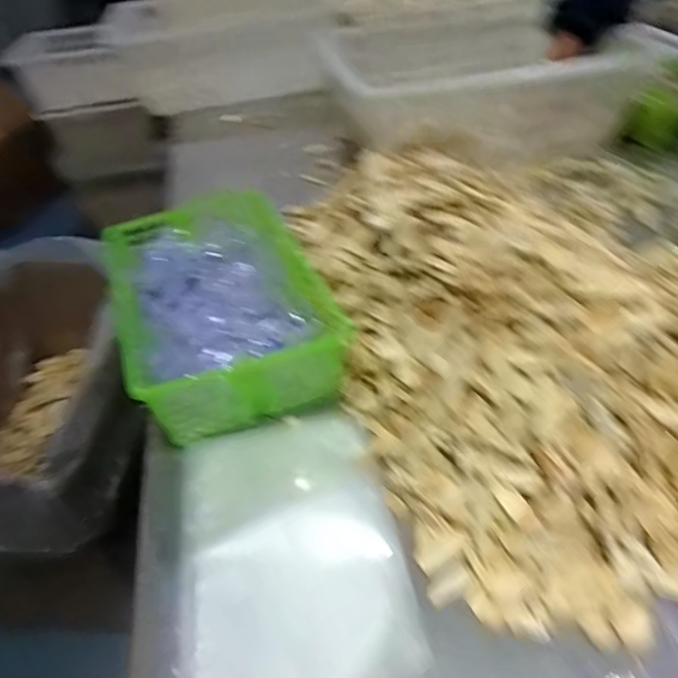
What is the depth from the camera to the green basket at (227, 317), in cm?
65.8
